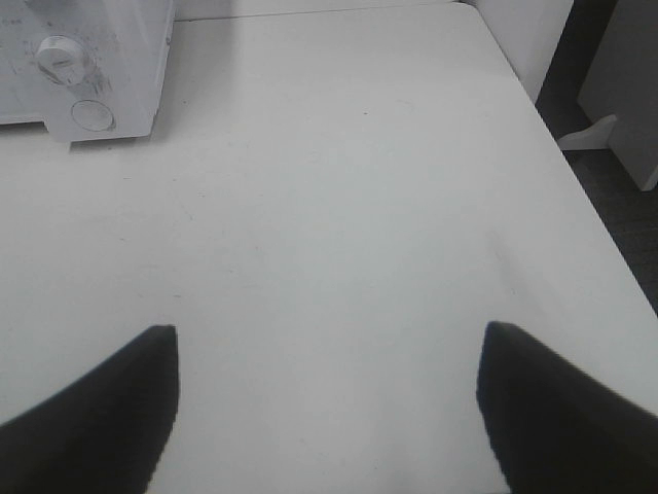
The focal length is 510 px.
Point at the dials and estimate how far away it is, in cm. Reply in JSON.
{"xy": [62, 57], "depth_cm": 41.5}
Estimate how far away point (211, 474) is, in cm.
32.3
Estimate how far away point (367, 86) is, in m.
0.58
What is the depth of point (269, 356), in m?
0.37
